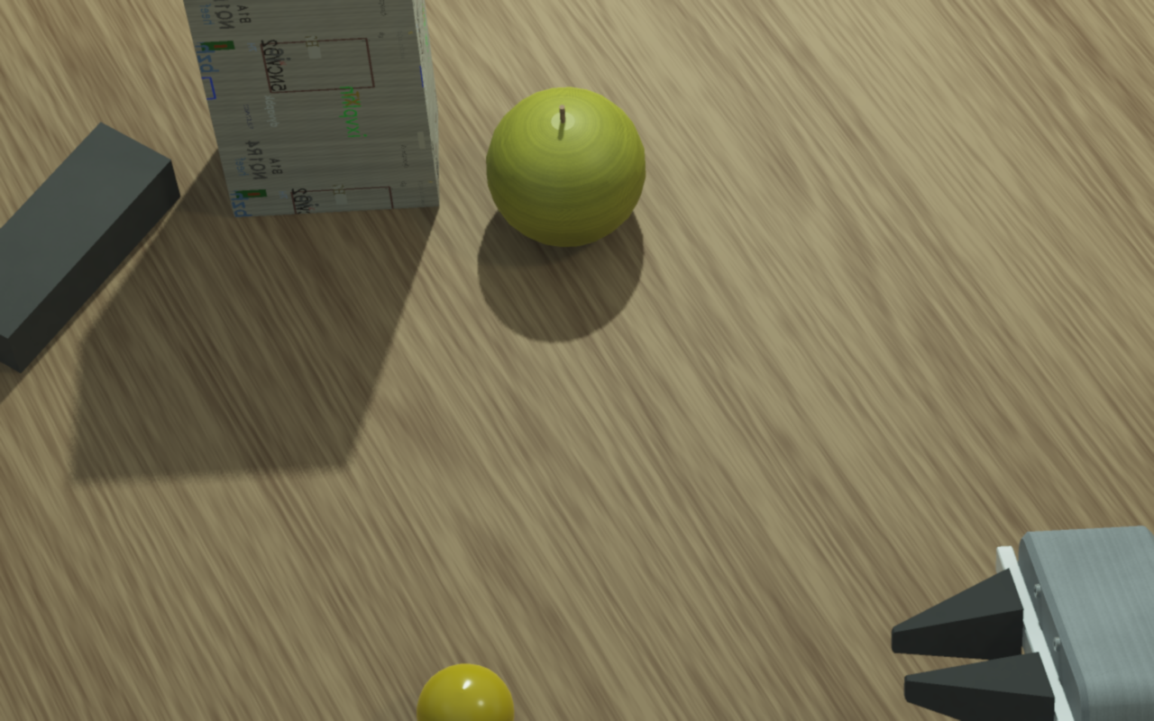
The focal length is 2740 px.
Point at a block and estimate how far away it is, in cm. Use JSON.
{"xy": [77, 236], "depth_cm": 124.5}
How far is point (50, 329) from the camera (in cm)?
124.4
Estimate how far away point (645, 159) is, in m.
1.245
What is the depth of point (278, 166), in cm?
125.1
